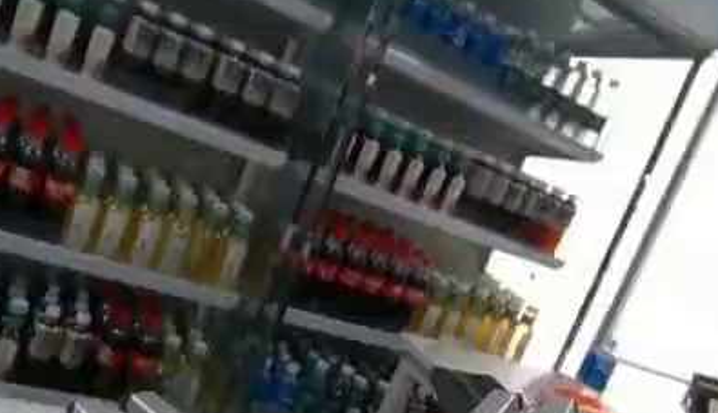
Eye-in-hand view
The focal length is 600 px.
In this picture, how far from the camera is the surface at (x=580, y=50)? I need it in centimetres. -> The surface at (x=580, y=50) sits about 206.8 centimetres away.
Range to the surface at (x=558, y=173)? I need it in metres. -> Around 2.449 metres.
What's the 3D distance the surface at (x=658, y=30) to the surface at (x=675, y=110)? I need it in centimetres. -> The distance is about 23.9 centimetres.
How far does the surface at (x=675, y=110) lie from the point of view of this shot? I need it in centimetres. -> Maybe 185.0 centimetres.
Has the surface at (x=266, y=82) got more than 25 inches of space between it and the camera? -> Yes.
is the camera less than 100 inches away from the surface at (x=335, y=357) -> Yes.
